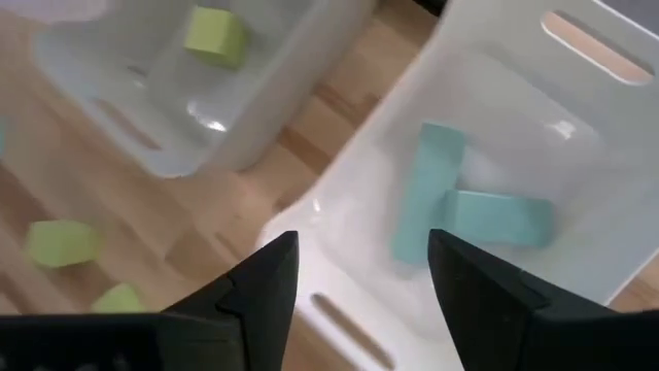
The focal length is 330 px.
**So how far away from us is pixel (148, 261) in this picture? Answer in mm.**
276 mm.

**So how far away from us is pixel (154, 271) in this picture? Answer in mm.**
275 mm.

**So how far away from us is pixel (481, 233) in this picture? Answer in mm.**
202 mm.

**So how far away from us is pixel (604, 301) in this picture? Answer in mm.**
156 mm.

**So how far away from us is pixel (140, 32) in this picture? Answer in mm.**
252 mm.

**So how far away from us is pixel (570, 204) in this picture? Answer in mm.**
216 mm.

